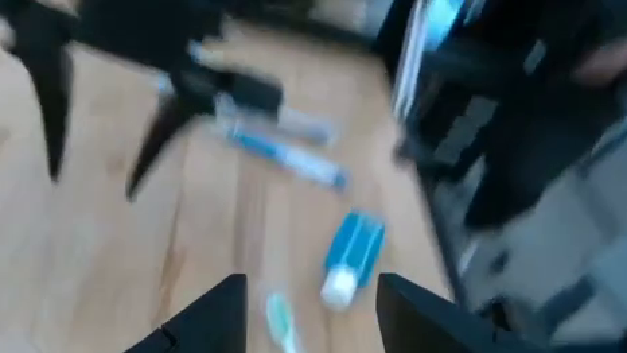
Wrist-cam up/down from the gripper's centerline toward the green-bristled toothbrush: down
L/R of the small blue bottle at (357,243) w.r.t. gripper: right
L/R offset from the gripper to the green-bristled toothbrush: left 4 millimetres
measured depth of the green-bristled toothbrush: 295 millimetres
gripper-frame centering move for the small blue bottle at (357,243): right 57 millimetres, down 84 millimetres
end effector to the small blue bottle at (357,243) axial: 216 millimetres
